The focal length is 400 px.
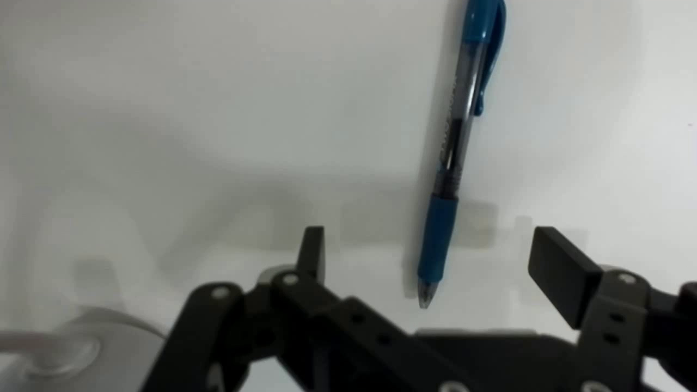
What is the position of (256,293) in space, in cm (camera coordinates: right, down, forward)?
(-2.8, 2.8, 11.8)

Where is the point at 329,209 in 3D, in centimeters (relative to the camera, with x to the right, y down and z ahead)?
(-0.9, 0.5, 16.9)

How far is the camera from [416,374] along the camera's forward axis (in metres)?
0.073

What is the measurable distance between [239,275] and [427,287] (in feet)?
0.273

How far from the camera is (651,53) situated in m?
0.153

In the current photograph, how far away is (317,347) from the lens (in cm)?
9.5

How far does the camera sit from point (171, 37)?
0.471 feet

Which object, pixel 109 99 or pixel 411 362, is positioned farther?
pixel 109 99

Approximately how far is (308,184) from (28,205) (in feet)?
0.374

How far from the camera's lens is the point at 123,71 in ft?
0.482

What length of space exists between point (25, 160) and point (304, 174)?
0.356 feet

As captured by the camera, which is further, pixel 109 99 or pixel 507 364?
pixel 109 99

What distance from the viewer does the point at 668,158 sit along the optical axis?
168 mm

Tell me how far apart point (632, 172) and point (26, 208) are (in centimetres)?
25.2

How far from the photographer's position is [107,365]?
15.1cm

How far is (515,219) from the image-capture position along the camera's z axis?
17.5 centimetres

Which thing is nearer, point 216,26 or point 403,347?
point 403,347

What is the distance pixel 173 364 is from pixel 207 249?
9.3cm

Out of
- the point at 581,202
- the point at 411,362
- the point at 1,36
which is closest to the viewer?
the point at 411,362

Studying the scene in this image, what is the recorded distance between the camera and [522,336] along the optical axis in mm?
95

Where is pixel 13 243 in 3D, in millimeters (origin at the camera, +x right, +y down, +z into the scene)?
(-142, 19, 168)

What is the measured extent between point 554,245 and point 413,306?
7.2cm

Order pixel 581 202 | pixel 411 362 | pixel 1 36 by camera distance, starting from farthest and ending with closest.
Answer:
pixel 581 202 → pixel 1 36 → pixel 411 362
